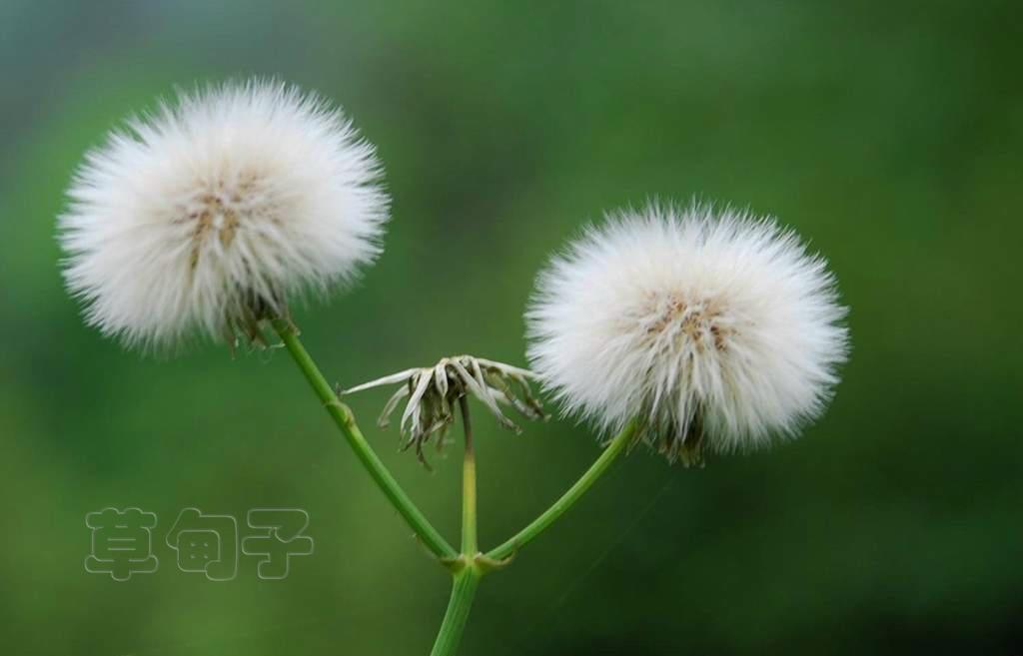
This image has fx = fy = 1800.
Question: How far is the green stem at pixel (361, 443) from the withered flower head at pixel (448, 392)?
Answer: 10 mm

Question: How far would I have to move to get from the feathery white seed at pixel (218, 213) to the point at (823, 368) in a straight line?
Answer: 52 mm

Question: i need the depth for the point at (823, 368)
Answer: 151 mm

